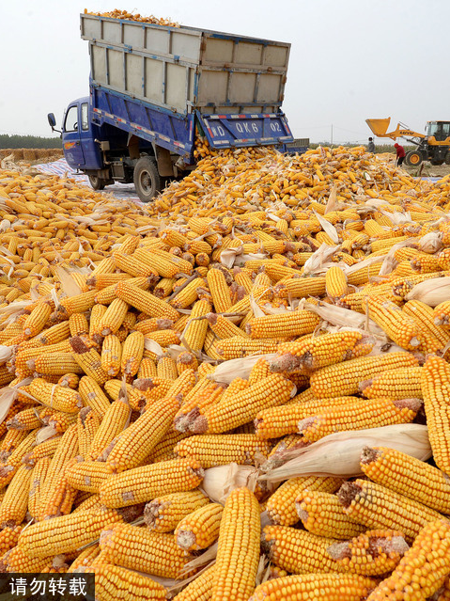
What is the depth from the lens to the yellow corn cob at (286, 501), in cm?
193.7
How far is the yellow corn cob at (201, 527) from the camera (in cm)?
195.9
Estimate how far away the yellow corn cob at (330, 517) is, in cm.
179.8
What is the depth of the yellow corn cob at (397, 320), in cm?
252.1
